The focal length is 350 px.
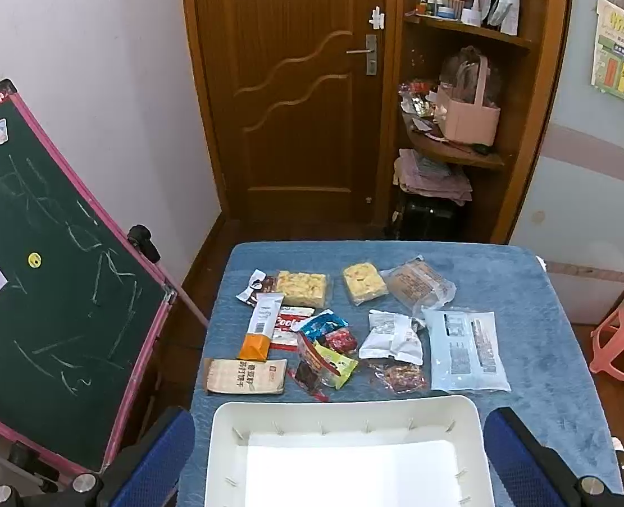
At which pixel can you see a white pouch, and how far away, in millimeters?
(391, 339), 471 millimeters

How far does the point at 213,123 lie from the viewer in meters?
1.604

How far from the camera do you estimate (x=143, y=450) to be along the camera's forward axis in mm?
75

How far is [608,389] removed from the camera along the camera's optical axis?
3.270ft

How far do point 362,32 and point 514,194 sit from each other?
91.1 cm

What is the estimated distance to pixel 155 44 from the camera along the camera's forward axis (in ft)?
3.499

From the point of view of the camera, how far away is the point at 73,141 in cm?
78.0

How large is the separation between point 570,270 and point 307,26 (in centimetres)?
146.8

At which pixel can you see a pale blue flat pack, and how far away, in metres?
(466, 349), 0.469 metres

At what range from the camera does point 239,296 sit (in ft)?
1.975

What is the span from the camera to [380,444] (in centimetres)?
39.8

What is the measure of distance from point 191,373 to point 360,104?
135.0 centimetres

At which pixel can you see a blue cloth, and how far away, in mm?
[538,358], 473 mm

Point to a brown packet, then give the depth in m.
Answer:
(245, 375), 0.480 m

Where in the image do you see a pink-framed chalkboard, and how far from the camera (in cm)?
[45, 280], 51.5 cm

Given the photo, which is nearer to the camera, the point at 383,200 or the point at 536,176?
the point at 536,176

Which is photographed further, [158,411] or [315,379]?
[158,411]

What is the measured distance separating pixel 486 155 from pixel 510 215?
0.682ft

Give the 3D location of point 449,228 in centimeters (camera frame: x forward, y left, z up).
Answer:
(133.1, -55.3, 11.4)

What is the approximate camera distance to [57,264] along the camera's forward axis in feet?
1.794

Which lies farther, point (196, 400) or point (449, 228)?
point (449, 228)

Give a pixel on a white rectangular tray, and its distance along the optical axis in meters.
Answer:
(226,493), 0.335 meters

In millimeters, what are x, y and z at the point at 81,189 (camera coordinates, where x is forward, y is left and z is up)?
(627, 501, 161)
